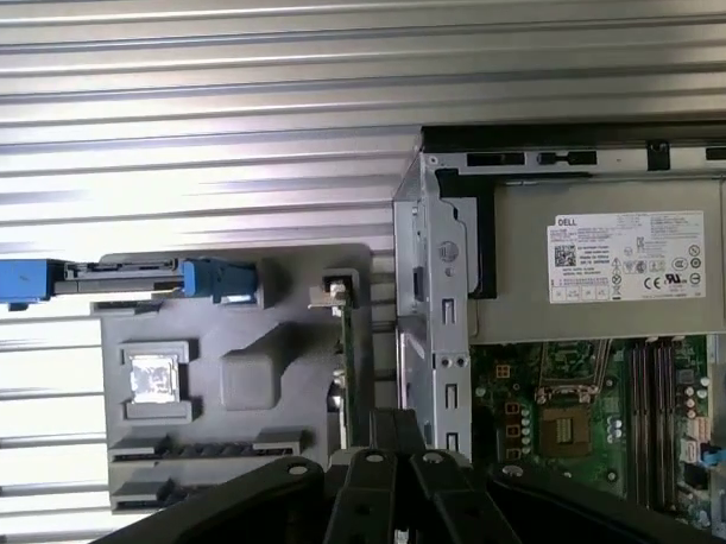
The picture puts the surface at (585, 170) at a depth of 21.6 cm.
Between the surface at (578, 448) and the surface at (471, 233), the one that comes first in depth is the surface at (471, 233).
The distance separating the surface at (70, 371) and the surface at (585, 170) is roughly 39.6 cm.
